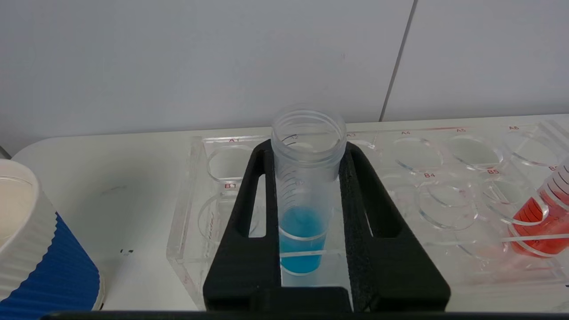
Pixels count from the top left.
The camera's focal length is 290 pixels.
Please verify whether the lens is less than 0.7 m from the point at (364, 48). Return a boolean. True
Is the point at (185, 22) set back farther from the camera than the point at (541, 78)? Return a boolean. False
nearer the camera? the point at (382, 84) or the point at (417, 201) point at (417, 201)
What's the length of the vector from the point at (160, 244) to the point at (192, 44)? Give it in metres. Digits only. 0.167
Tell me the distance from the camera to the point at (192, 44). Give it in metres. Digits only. 0.245
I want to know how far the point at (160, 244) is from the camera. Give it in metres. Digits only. 0.222
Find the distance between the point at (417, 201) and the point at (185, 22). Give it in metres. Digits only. 0.242
